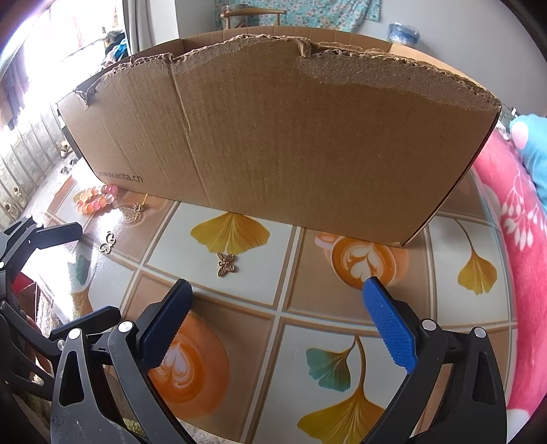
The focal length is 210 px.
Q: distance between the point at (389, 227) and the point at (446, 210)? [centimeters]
8.9 cm
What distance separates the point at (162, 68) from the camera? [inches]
2.4 in
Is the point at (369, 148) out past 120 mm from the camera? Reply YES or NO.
NO
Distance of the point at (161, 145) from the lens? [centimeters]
10.2 cm
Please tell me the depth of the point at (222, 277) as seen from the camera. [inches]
4.6 in
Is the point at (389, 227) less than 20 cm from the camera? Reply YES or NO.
YES
